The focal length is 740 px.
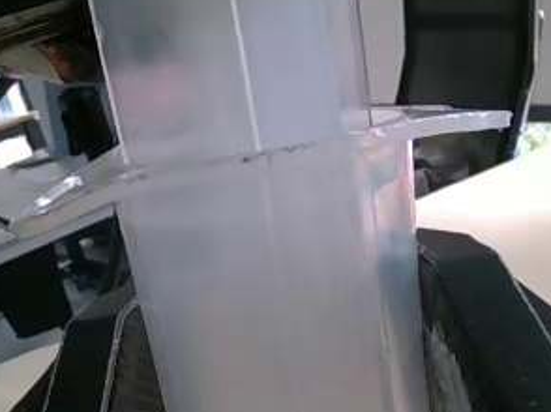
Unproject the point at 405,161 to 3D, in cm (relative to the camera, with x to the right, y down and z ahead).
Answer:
(1.4, -0.5, 8.1)

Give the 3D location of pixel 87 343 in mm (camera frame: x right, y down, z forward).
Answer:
(-20, 15, 76)

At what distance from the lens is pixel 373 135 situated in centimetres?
7.8

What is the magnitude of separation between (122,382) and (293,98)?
34mm

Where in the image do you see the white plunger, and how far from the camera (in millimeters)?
[223,4], 77 millimeters

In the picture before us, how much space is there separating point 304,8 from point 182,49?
13 mm

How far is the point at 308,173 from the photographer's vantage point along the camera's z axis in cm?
7.7

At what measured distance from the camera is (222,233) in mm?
78

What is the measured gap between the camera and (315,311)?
0.259 ft

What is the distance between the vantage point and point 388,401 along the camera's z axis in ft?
0.269

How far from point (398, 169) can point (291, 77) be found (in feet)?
0.049

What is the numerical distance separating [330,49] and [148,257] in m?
0.029

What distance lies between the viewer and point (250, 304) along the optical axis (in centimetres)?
7.9

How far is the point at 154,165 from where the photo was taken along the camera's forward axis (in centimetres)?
8.0

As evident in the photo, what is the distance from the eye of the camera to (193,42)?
0.078 m
